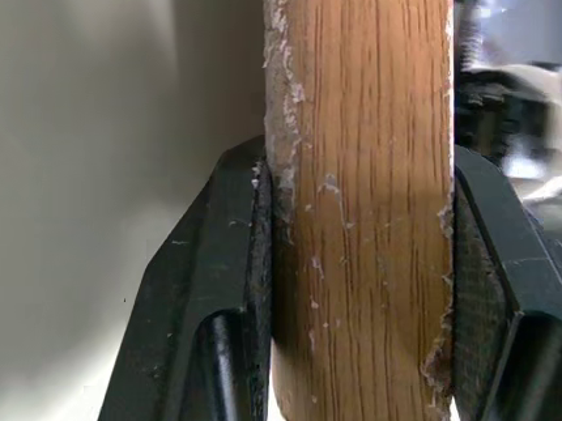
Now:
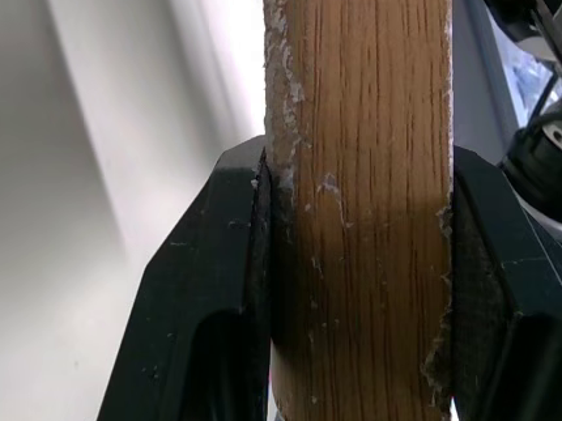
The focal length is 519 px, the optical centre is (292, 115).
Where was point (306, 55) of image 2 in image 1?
moved
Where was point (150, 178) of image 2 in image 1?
hidden
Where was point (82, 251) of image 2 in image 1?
hidden
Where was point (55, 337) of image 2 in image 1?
hidden
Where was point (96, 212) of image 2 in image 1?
hidden
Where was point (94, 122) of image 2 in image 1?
hidden
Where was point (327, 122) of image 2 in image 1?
moved
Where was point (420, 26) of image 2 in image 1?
moved
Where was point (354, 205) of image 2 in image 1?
moved
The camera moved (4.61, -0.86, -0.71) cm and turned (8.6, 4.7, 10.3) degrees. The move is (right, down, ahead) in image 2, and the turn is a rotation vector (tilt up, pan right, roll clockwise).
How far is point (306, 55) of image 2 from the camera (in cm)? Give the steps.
Match in image 1: it moved, so can't triangulate
Depth by eye ~ 7.3 cm
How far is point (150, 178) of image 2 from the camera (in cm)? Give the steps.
Match in image 1: hidden, so can't triangulate
Depth by eye ~ 20.3 cm
